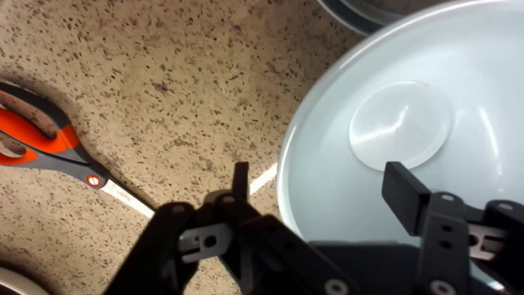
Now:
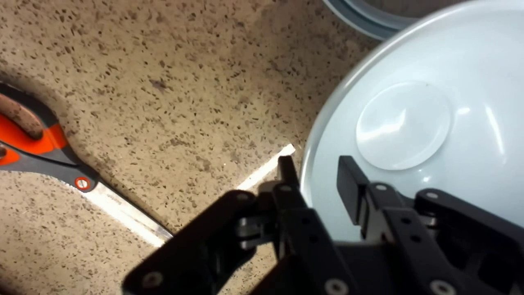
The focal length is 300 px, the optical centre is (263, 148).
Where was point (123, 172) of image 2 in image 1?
[131, 170]
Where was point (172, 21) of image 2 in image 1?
[170, 26]
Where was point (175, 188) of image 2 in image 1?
[180, 186]
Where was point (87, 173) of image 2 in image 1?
[98, 171]
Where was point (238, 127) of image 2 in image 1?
[238, 128]
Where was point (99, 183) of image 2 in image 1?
[109, 181]
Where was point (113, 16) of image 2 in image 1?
[115, 22]
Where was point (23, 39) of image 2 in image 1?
[36, 46]
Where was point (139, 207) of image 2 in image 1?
[147, 204]
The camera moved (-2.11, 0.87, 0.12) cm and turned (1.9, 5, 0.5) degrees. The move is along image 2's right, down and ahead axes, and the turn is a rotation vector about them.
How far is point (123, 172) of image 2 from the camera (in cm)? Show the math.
In image 1: (131, 170)
Lens distortion: small
With the camera's turn undone = (131, 170) rotated by (-1.9, -5, -0.5) degrees = (98, 183)
Shift in x = 98 − 123 = -25 px
Pixels from centre = 98 − 263 = -165 px
Depth = (focal length × move right − pixels from centre × move ahead) ÷ shift = (300 × (-2.11) − (-165) × 0.12) ÷ (-25) = (-633 − (-19.8)) ÷ (-25) = -613.2 ÷ (-25) = 24.5 cm
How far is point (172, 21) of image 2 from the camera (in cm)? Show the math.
In image 1: (170, 26)
Lens distortion: small
With the camera's turn undone = (170, 26) rotated by (-1.9, -5, -0.5) degrees = (141, 35)
Shift in x = 141 − 172 = -31 px
Pixels from centre = 141 − 263 = -122 px
Depth = (focal length × move right − pixels from centre × move ahead) ÷ shift = (300 × (-2.11) − (-122) × 0.12) ÷ (-31) = (-633 − (-14.64)) ÷ (-31) = -618.36 ÷ (-31) = 19.9 cm
